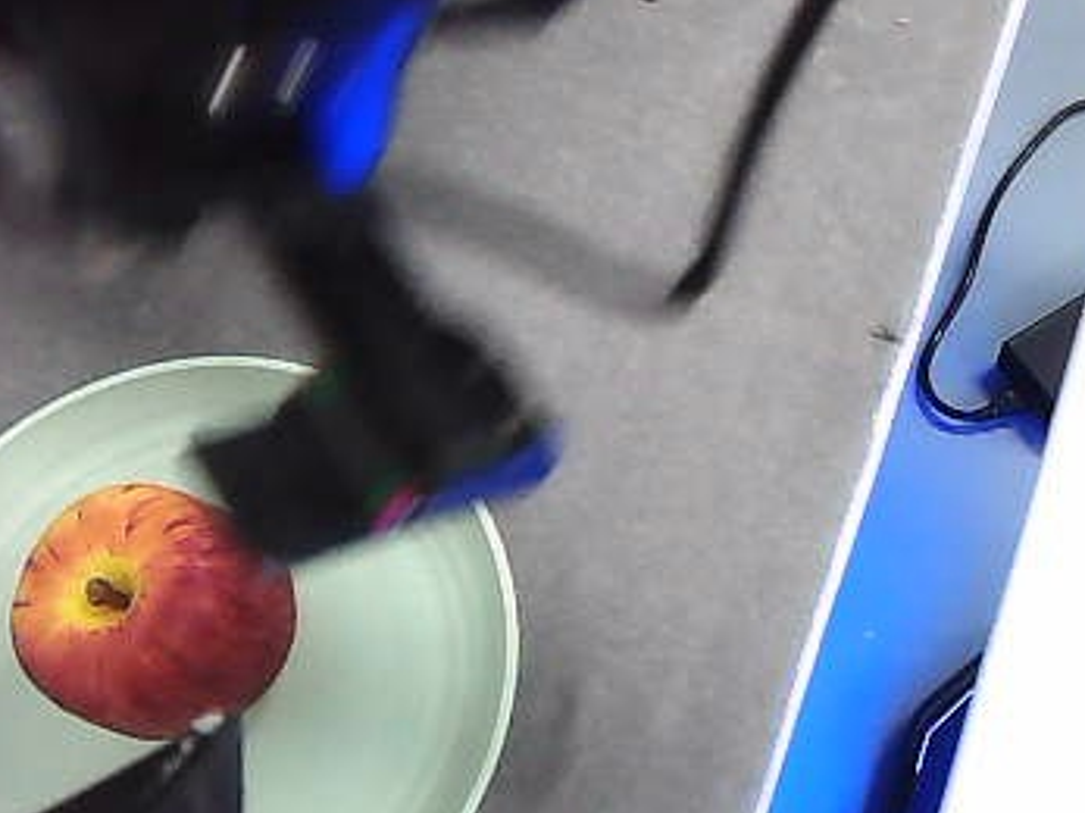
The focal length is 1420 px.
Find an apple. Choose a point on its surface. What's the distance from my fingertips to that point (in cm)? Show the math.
Where the fingertips would meet: pixel (685, 758), depth ≈ 13.3 cm
Apple: pixel (151, 623), depth ≈ 37.1 cm
Forward = object depth - fingertip depth = 37.1 - 13.3 = 23.8 cm
Right of the fingertips ≈ -13.9 cm
Down from the fingertips ≈ 1.3 cm
Total distance = √(forward² + right² + down²) = √(23.8² + (-13.9)² + 1.3²) = 27.6 cm
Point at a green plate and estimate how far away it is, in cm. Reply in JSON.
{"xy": [373, 736], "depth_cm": 43.2}
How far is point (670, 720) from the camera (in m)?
0.43
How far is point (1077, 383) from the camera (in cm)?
45.7
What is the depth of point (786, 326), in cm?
47.9
